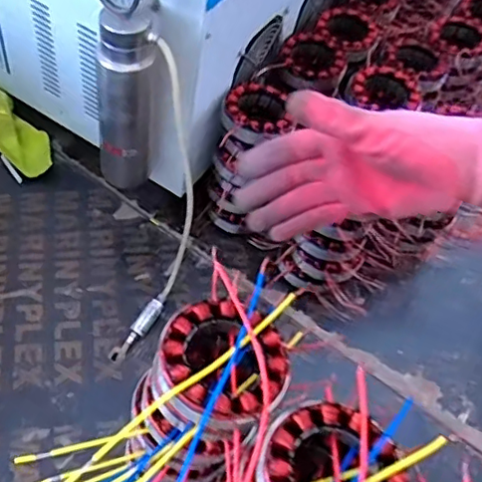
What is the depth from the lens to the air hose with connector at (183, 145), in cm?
62.6
